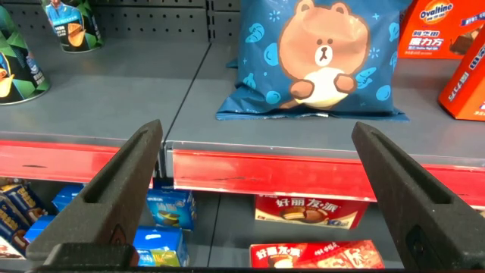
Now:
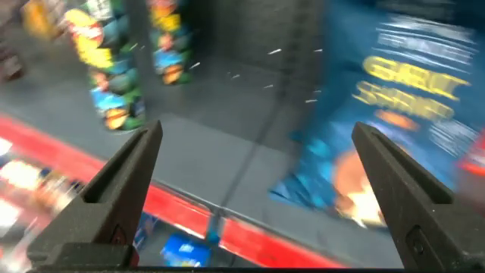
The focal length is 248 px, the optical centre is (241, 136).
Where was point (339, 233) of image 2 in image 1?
[305, 129]
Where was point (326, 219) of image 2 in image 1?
[287, 122]
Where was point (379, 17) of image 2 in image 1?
out of view
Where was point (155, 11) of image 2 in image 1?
out of view
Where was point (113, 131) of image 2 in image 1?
[4, 103]
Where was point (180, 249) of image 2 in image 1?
[146, 240]
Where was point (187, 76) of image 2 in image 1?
[96, 38]
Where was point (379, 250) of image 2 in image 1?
[349, 132]
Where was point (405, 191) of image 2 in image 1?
on the gripper
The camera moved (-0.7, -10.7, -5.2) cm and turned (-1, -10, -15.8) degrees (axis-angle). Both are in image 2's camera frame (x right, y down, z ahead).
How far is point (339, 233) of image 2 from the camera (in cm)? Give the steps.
Match in image 1: (305, 129)
Lens distortion: small
Corrected for the turn = (305, 129) rotated by (1, 10, 15.8) degrees = (353, 149)
Shift in y = 149 - 233 = -84 px
Pixels from centre = 149 - 136 = 13 px
Depth = (focal length × move down - pixels from centre × move ahead) / shift = (248 × (-10.7) - 13 × (-5.2)) / (-84) = (-2653.6 - (-67.6)) / (-84) = -2586 / (-84) = 30.8 cm
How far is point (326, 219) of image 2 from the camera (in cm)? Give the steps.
Match in image 1: (287, 122)
Lens distortion: small
Corrected for the turn = (287, 122) rotated by (1, 10, 15.8) degrees = (336, 137)
Shift in y = 137 - 219 = -82 px
Pixels from centre = 137 - 136 = 1 px
Depth = (focal length × move down - pixels from centre × move ahead) / shift = (248 × (-10.7) - 1 × (-5.2)) / (-82) = (-2653.6 - (-5.2)) / (-82) = -2648.4 / (-82) = 32.3 cm
